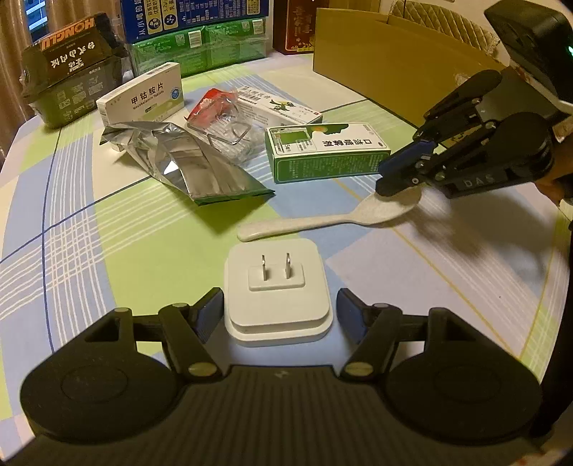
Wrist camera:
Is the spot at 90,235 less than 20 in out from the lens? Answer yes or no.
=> yes
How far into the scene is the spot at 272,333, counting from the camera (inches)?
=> Roughly 5.4 in.
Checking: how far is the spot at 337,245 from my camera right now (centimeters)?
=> About 20.3 cm.
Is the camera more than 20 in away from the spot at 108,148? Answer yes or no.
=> no
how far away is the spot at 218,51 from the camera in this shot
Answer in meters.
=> Maybe 0.411 m.
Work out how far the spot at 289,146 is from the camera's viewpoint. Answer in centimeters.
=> Roughly 23.2 cm from the viewpoint.
